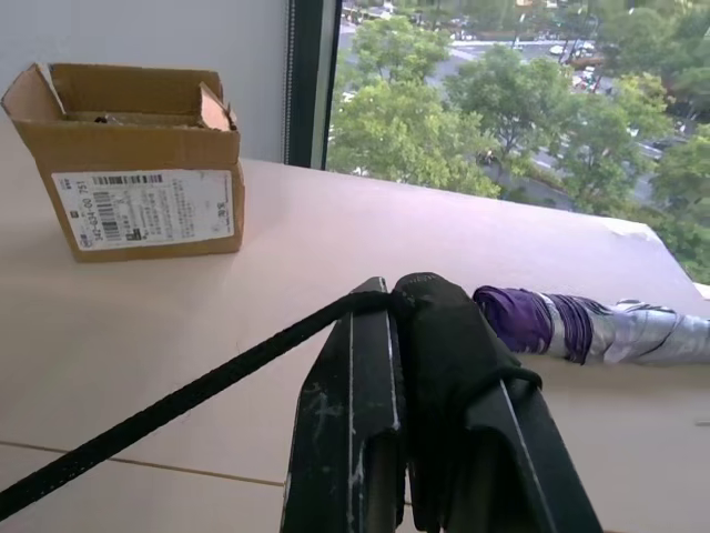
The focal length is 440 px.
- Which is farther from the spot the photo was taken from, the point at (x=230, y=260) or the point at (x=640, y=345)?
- the point at (x=230, y=260)
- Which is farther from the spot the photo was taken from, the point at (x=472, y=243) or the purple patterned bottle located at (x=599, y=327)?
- the point at (x=472, y=243)
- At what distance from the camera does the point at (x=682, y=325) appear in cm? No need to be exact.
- 32 cm
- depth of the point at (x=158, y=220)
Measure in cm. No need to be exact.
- 33 cm
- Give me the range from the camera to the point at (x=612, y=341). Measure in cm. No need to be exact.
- 31 cm
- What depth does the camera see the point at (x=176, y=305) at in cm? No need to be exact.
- 33 cm
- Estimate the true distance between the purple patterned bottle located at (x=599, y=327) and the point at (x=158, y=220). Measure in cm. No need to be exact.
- 33 cm
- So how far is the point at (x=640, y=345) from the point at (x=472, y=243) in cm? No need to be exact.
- 17 cm
